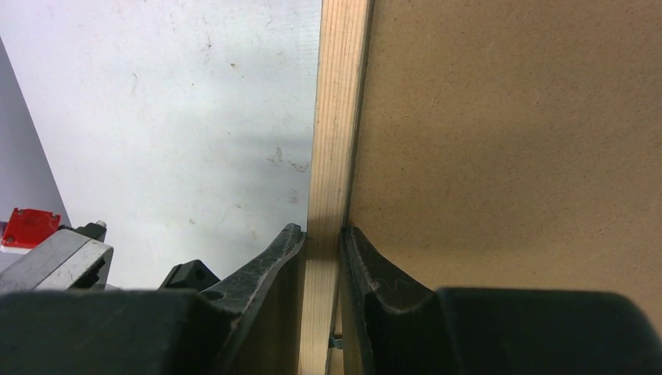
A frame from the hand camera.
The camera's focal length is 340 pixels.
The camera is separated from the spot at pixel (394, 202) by 15 centimetres.
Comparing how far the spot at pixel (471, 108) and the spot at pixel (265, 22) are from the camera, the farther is the spot at pixel (265, 22).
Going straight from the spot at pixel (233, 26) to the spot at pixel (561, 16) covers 22 centimetres.
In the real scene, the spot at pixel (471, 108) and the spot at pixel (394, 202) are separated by 5 centimetres, point to point.
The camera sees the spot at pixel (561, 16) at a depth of 12 centimetres.
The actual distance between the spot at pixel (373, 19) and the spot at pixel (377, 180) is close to 6 centimetres.
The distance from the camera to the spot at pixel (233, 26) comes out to 26 centimetres.
